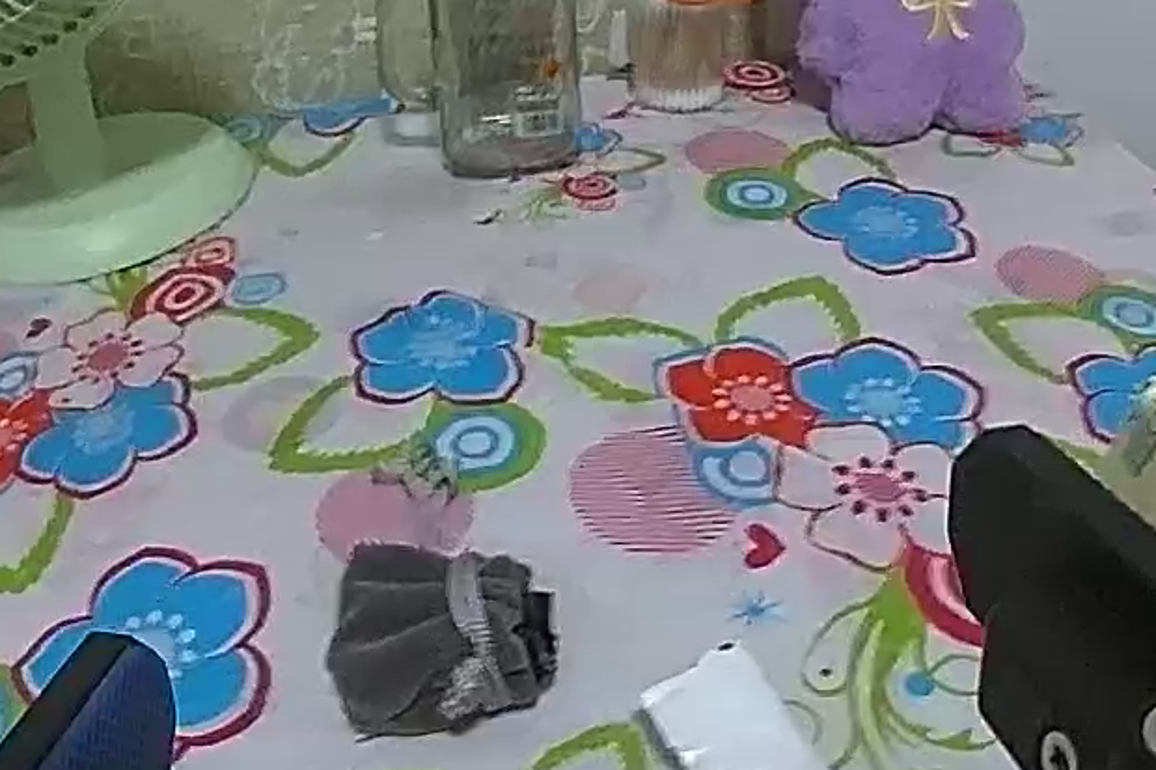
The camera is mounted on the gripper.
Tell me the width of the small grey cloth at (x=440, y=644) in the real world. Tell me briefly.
Around 60mm across.
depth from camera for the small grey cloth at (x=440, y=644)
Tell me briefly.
285mm from the camera.
